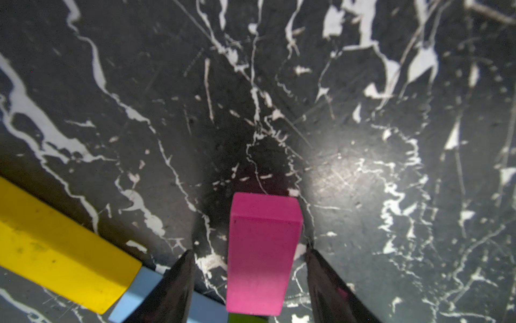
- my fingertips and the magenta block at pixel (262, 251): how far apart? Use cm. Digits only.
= 2.5
